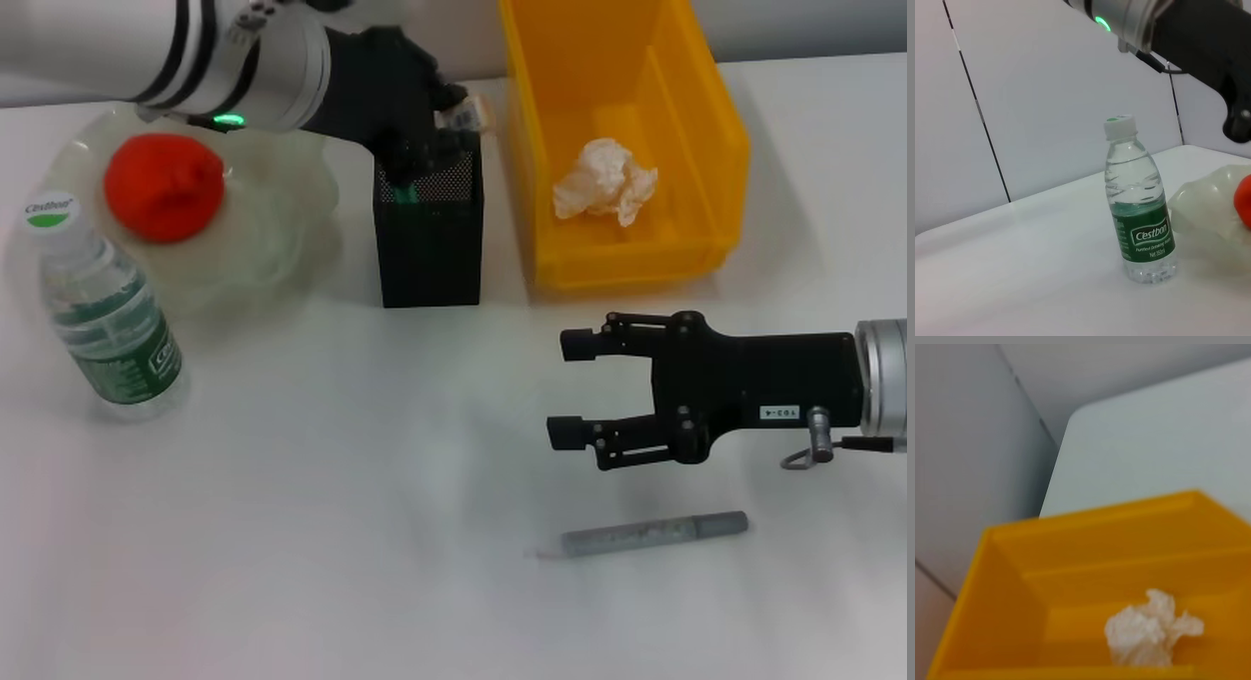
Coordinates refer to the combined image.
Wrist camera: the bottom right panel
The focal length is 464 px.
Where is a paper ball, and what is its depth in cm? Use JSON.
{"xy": [1148, 629], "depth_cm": 34.9}
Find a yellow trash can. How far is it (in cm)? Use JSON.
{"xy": [1007, 604], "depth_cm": 37.6}
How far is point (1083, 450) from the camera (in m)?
0.596
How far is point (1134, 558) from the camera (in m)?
0.367
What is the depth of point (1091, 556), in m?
0.373
